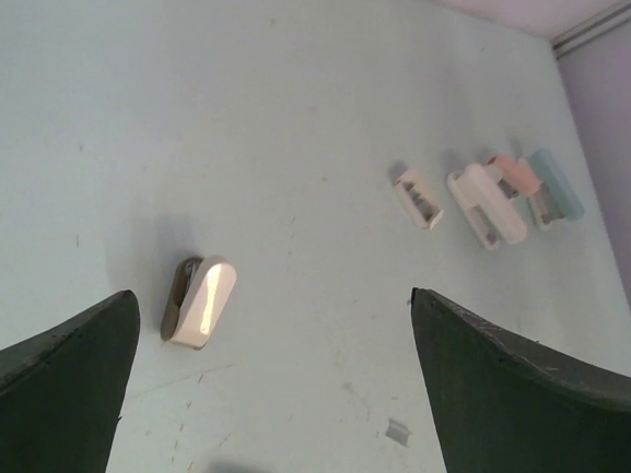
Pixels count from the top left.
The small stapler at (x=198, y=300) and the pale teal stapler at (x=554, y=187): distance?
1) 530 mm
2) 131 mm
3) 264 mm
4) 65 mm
1
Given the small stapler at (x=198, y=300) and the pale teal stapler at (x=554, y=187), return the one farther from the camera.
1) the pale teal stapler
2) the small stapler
1
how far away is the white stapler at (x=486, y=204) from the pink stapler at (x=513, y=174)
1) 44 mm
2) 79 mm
2
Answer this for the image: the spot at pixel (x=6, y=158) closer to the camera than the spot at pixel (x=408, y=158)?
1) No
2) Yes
2
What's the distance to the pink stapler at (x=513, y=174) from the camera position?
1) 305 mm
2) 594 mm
2
